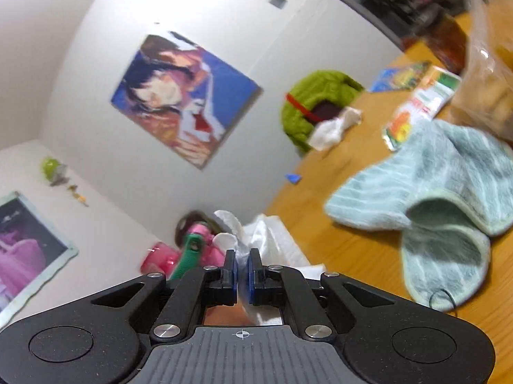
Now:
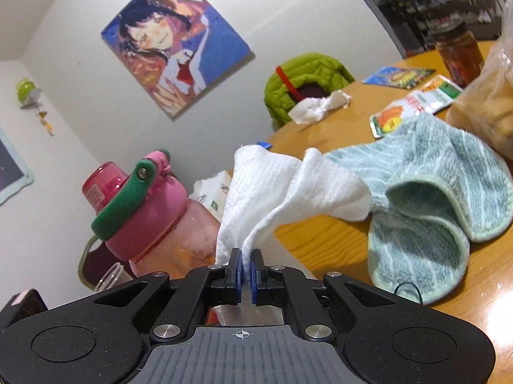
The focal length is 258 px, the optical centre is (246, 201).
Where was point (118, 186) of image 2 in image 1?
moved
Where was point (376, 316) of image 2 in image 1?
on the gripper
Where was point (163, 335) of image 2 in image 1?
on the gripper
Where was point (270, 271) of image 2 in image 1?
on the gripper
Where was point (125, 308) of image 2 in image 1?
on the gripper
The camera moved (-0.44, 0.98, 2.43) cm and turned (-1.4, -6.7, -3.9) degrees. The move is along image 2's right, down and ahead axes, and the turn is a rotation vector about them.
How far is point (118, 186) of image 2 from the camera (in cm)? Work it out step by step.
Match in image 1: it moved, so can't triangulate
Depth by eye ≈ 15.8 cm
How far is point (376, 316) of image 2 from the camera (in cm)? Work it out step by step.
Match in image 1: it moves with the camera, so can't triangulate
Depth by eye ≈ 6.0 cm
